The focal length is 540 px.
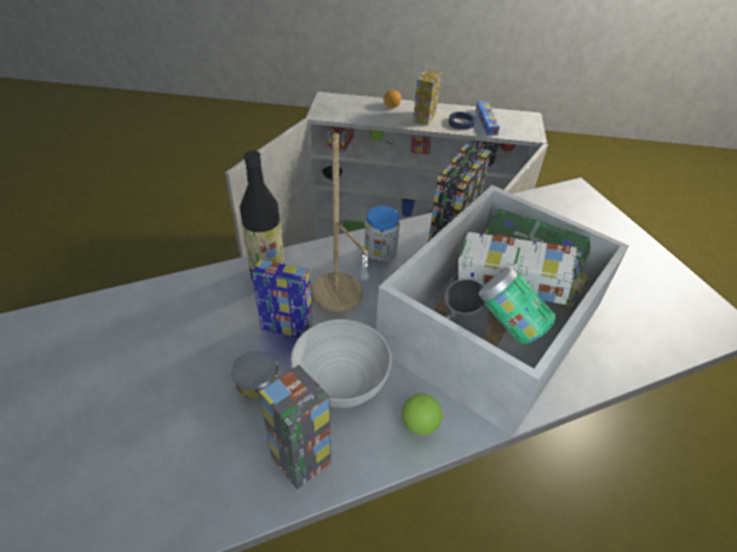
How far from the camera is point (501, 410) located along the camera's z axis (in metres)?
0.900

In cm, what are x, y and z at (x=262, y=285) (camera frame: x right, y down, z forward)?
(-19.3, 1.7, 97.1)

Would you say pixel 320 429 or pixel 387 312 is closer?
pixel 320 429

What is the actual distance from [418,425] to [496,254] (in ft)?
1.080

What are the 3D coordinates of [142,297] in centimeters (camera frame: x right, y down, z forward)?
(-47.3, 4.4, 111.7)

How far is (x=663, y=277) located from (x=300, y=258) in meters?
0.824

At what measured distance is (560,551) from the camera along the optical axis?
164.9 centimetres

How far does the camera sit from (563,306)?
1.139 m

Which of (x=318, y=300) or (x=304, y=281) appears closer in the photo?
(x=304, y=281)

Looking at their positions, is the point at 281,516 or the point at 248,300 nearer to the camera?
the point at 281,516

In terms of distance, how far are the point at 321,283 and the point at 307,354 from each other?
20.4 cm

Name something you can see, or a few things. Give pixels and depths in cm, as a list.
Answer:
- jar (381, 233): 115.7 cm
- bottle (259, 216): 102.2 cm
- box (297, 425): 71.7 cm
- mug (468, 302): 104.4 cm

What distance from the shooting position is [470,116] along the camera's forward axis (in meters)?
2.013

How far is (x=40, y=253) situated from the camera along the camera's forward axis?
2503 mm

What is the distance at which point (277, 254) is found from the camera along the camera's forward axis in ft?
3.639

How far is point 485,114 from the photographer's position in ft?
6.545

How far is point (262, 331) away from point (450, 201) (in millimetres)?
467

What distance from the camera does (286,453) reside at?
2.563 feet
